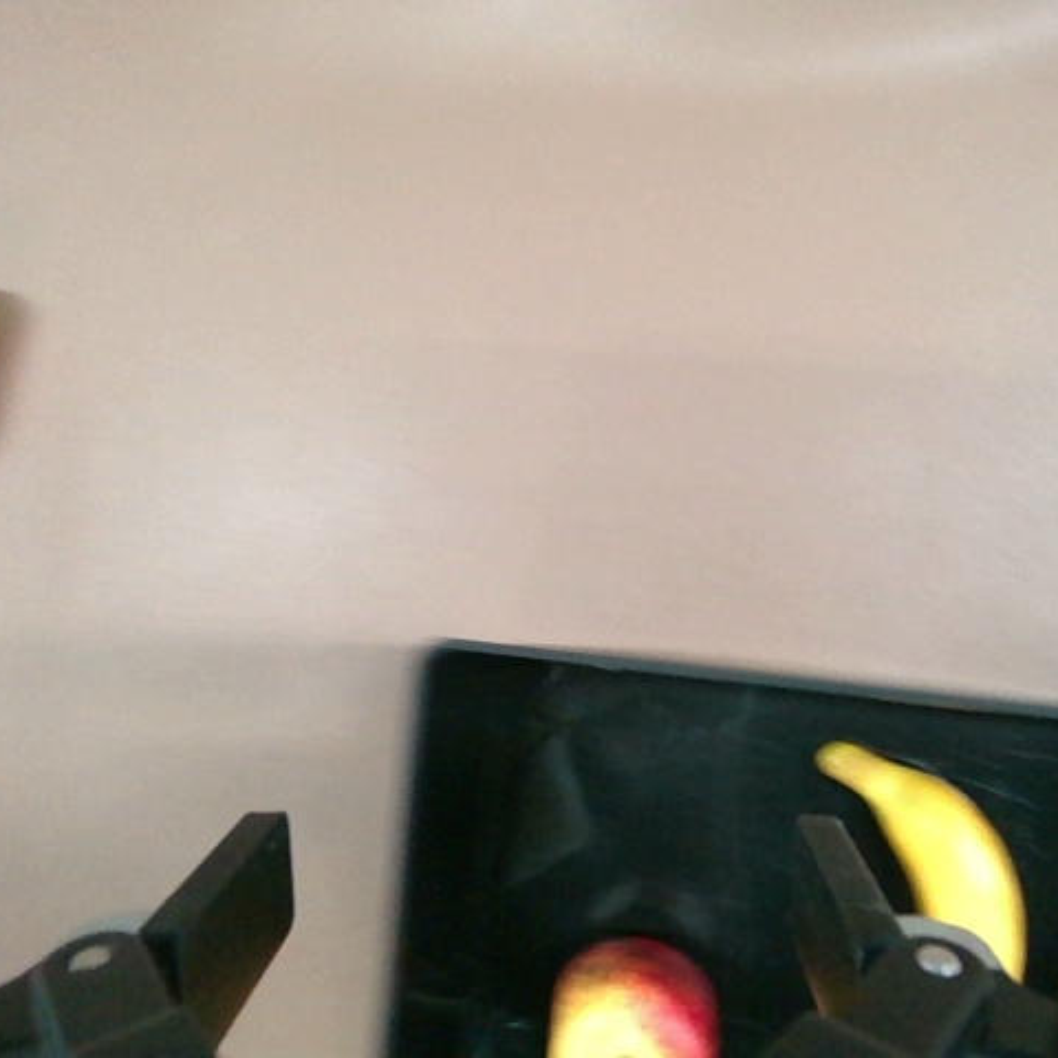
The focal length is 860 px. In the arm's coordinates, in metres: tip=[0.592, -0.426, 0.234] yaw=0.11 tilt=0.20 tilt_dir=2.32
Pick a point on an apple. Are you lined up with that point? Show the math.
Apple: at (633, 1006)
Going straight down, the gripper lands at: (638, 708)
Error right in the image ≈ 0.000 m
Error up in the image ≈ -0.110 m
Image right, in the arm's axes = (cos(yaw), sin(yaw)) = (cos(0.11), sin(0.11)) = (0.994, 0.110)
Image up, in the arm's axes = (-sin(yaw), cos(yaw)) = (-0.110, 0.994)
Move = error right × image right + error up × image up = 0.000 × (0.994, 0.110) + (-0.110) × (-0.110, 0.994) = (0.012, -0.109) m
New position = tip + move = (0.592, -0.426) + (0.012, -0.109) = (0.604, -0.535) m
Distance to move = √(0.012² + (-0.109)²) = 0.110 m
Lined up (within 0.02 m)? 0.110 ≥ 0.02, so no
